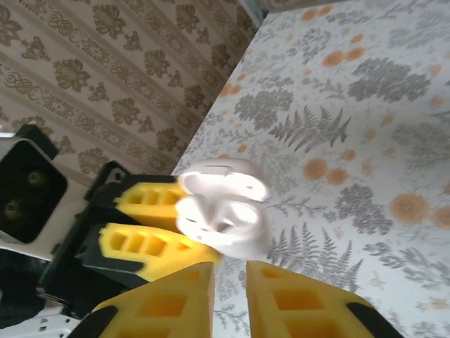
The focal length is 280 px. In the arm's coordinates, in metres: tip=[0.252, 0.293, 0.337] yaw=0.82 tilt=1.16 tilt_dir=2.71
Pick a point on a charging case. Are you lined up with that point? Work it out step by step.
Charging case: at (227, 205)
Spot straight below the gripper: (398, 330)
Gap right in the image ~ -0.012 m
Gap up in the image ~ 0.037 m
Image right, in the arm's axes = (cos(yaw), sin(yaw)) = (cos(0.82), sin(0.82)) = (0.682, 0.731)
Image up, in the arm's axes = (-sin(yaw), cos(yaw)) = (-0.731, 0.682)
Move = gap right * image right + gap up * image up = -0.012 * (0.682, 0.731) + 0.037 * (-0.731, 0.682) = (-0.035, 0.016) m
New position = tip + move = (0.252, 0.293) + (-0.035, 0.016) = (0.217, 0.309) m
Length of the move = sqrt((-0.035)**2 + 0.016**2) = 0.038 m
Lined up (within 0.02 m)? 0.038 >= 0.02, so no
